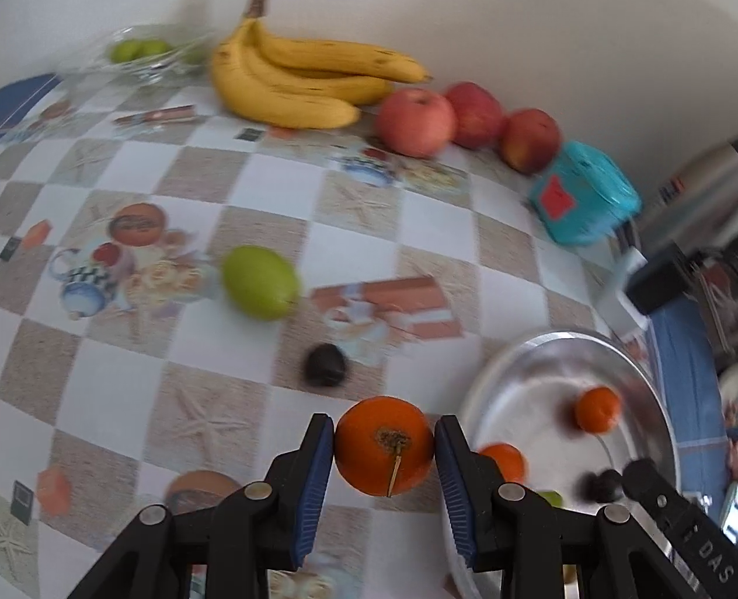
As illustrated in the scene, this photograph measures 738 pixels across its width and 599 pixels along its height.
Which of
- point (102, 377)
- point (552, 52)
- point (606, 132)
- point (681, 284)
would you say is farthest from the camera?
point (606, 132)

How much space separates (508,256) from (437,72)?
25.7 centimetres

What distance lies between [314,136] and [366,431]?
0.286 metres

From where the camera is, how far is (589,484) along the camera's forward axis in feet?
0.676

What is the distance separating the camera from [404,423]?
108mm

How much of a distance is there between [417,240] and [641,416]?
24.5 cm

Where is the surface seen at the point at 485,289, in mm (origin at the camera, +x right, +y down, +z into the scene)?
(89, -9, 266)

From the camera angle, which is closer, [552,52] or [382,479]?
[382,479]

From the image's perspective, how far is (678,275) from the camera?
0.727ft

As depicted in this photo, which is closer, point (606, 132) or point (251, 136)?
point (251, 136)

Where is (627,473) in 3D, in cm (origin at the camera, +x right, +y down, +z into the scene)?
(14.3, 9.3, 14.2)

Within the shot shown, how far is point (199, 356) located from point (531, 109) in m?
0.402

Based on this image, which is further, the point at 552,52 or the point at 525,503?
the point at 552,52

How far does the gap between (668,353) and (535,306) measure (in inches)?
8.50

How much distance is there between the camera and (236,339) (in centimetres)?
20.3

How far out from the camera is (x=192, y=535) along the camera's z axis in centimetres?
6.0

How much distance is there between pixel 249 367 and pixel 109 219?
6.65 inches

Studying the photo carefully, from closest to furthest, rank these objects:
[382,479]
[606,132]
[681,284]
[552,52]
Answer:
[382,479]
[681,284]
[552,52]
[606,132]

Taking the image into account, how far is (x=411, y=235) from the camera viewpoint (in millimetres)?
274

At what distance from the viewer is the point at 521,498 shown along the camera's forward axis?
0.216 feet

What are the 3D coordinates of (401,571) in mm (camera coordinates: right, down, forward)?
(17, 150, 156)

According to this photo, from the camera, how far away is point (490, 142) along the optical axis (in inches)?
13.85

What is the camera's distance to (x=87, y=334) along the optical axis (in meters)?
0.177
